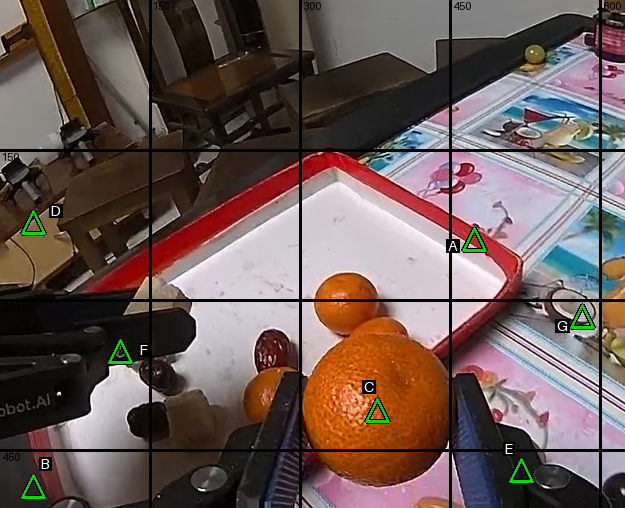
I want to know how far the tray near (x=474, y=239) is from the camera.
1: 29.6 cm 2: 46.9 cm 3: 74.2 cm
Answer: 1: 29.6 cm
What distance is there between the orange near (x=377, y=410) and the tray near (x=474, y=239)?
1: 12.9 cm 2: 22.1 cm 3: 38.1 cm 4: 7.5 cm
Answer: 2: 22.1 cm
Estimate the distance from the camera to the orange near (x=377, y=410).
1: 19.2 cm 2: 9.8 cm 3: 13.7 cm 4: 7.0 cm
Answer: 2: 9.8 cm
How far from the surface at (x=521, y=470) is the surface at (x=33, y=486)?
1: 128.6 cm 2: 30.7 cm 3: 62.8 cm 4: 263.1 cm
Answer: 2: 30.7 cm
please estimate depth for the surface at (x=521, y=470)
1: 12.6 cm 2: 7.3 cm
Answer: 2: 7.3 cm
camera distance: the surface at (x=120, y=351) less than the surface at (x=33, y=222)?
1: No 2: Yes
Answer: 2: Yes
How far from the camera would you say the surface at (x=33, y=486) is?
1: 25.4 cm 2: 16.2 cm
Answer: 1: 25.4 cm
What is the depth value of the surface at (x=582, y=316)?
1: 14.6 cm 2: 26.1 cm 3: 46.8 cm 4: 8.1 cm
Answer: 2: 26.1 cm
